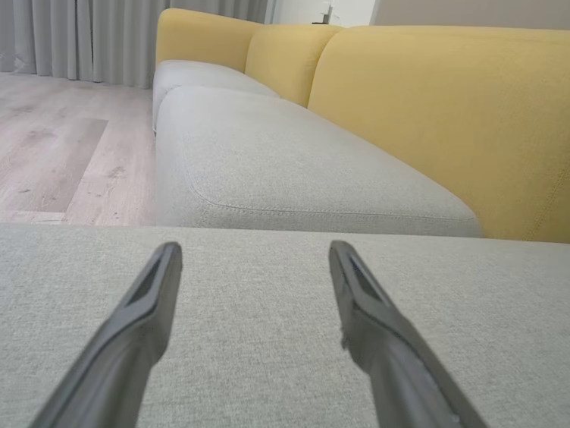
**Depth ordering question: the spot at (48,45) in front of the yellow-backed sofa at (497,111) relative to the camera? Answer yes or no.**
No

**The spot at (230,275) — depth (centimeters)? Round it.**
29 centimeters.

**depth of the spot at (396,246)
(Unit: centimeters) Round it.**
That's 41 centimeters.

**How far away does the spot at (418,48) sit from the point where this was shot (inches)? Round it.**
I'd estimate 40 inches.

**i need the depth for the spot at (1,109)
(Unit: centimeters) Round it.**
190 centimeters, roughly.

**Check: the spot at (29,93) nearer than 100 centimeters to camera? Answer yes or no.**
No

